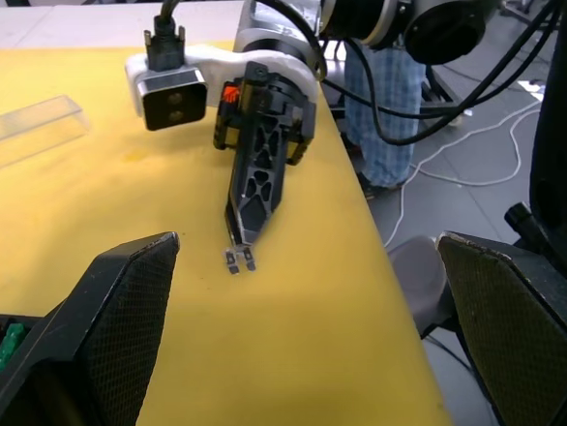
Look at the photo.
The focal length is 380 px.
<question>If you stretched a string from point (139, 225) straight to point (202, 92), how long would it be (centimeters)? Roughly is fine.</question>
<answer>9</answer>
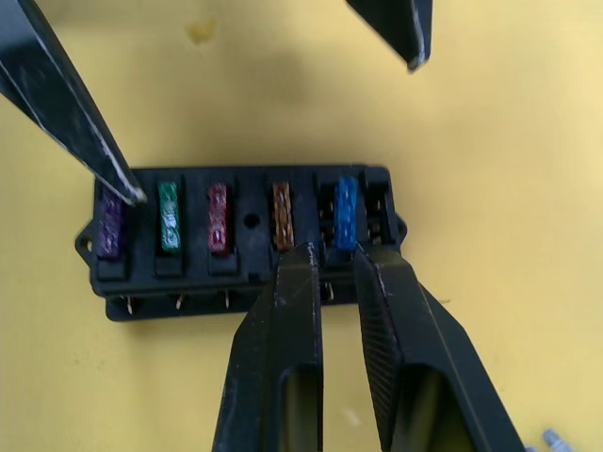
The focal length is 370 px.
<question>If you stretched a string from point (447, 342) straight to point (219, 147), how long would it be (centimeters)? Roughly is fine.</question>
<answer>10</answer>
